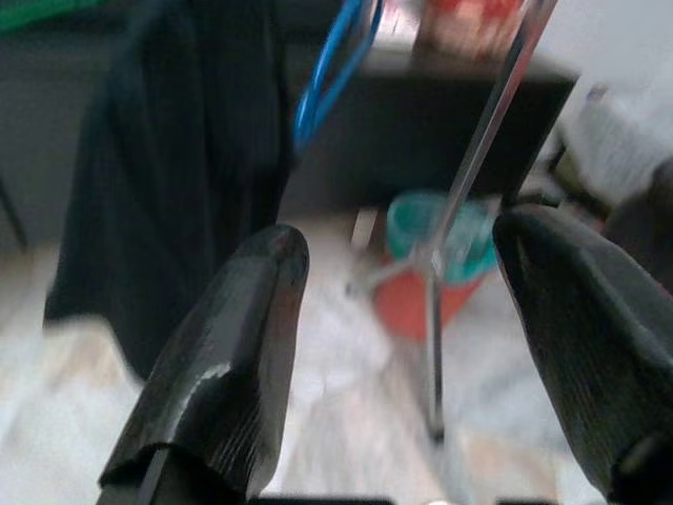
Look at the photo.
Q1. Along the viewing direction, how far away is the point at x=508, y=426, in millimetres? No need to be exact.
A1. 874 mm

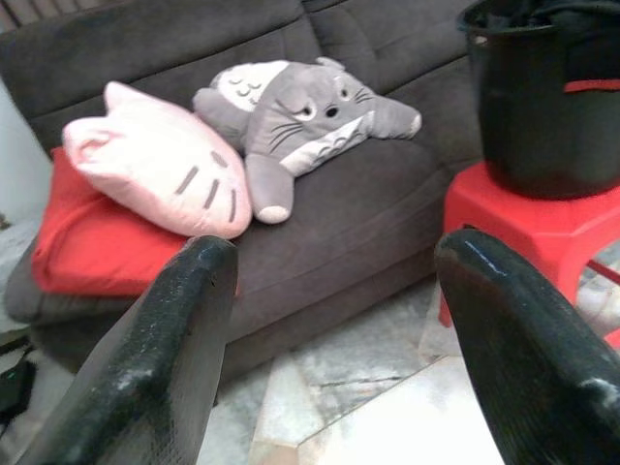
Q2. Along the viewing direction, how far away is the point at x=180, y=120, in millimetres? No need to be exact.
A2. 792 mm

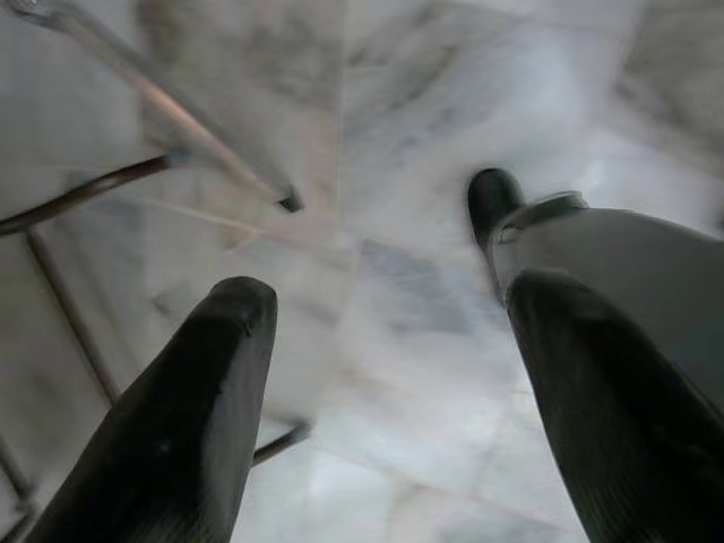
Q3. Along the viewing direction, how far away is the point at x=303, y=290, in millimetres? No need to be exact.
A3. 676 mm

